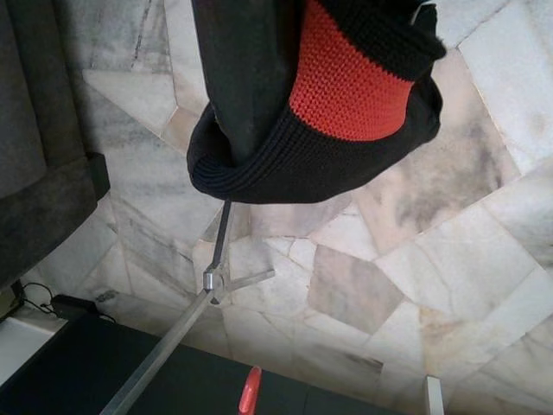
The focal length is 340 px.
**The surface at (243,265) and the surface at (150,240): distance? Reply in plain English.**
Straight-line distance, the surface at (243,265) to the surface at (150,240): 32.5 cm.

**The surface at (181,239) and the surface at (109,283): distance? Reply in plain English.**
Straight-line distance, the surface at (181,239) to the surface at (109,283): 43.9 cm.

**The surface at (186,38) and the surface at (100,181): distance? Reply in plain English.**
Straight-line distance, the surface at (186,38) to the surface at (100,181): 49.8 cm.

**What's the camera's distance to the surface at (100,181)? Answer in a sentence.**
The camera is separated from the surface at (100,181) by 102.9 cm.

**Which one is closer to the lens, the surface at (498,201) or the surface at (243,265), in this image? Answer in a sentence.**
The surface at (498,201) and the surface at (243,265) differ in depth, and the closer of them is the surface at (498,201).

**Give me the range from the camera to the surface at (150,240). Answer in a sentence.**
The image puts the surface at (150,240) at a depth of 114.2 cm.

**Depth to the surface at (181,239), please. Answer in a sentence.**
Seen from the camera, the surface at (181,239) lies at a depth of 110.0 cm.

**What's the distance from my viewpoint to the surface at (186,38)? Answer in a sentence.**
The surface at (186,38) has a depth from the camera of 79.6 cm.

